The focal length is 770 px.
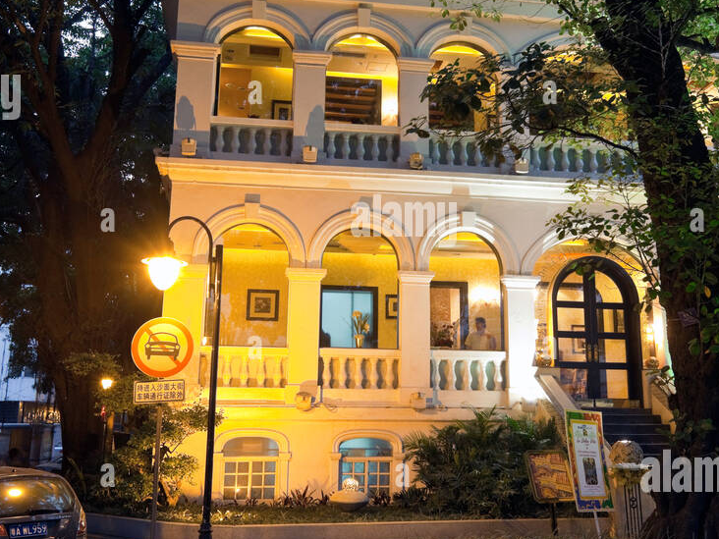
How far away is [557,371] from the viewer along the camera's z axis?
15.2 meters

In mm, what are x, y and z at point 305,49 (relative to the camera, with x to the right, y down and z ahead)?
(-1049, -4388, 15448)

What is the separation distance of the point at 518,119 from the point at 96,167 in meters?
9.92

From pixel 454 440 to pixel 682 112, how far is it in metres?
7.09

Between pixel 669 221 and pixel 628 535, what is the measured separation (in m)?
4.24

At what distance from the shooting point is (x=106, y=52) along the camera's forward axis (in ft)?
79.3

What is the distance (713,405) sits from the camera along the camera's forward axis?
25.0ft

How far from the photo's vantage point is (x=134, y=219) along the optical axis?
22.2 m

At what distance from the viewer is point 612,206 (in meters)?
15.5

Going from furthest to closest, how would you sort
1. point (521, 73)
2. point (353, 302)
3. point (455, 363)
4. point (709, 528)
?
point (353, 302) → point (455, 363) → point (521, 73) → point (709, 528)

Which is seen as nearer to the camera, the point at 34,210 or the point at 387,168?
the point at 387,168

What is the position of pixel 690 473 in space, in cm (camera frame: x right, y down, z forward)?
(325, 201, 740)

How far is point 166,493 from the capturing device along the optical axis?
13152mm

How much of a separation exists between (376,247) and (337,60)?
4277 mm

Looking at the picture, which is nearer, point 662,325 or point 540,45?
point 540,45

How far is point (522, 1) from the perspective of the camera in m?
15.9

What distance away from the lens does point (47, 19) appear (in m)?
13.9

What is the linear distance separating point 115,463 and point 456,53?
1065 cm

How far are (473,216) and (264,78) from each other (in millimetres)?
6172

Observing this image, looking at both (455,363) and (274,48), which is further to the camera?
(274,48)

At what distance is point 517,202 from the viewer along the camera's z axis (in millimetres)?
15383

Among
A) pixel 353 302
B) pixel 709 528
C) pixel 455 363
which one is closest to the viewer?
pixel 709 528

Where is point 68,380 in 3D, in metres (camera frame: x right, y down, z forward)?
(-5.54, 2.12, 15.08)
